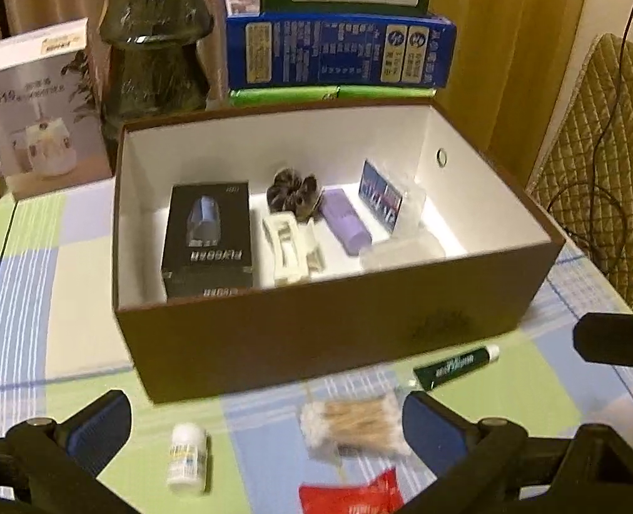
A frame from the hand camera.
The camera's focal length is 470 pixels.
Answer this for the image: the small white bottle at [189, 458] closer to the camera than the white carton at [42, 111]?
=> yes
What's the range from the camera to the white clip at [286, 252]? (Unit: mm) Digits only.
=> 451
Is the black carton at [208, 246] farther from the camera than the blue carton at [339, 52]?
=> no
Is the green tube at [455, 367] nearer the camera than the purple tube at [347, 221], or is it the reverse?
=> green tube
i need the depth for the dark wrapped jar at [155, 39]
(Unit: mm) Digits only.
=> 419
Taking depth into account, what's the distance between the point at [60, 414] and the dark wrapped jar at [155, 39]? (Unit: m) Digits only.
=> 0.367
